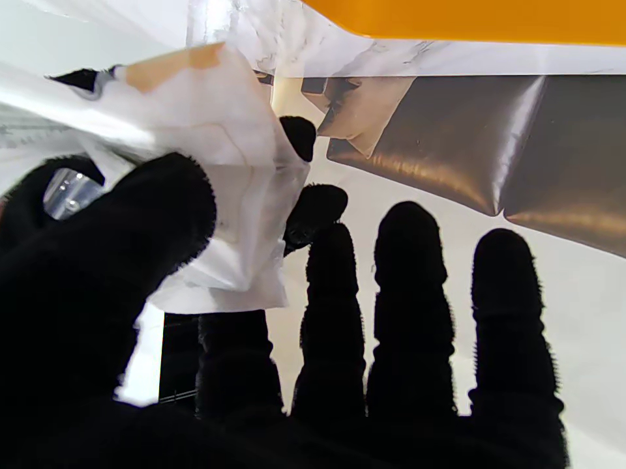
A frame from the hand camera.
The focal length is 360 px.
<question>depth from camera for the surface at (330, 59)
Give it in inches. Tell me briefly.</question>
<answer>Somewhere near 23.2 inches.</answer>
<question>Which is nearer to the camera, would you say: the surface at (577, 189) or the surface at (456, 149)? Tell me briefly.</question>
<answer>The nearer one is the surface at (577, 189).</answer>
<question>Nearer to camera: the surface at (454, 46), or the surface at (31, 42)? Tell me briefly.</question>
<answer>The surface at (454, 46), by the look of it.</answer>
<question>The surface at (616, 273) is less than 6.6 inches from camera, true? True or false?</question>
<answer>false</answer>
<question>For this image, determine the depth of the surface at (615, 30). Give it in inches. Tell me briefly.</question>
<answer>About 5.7 inches.</answer>
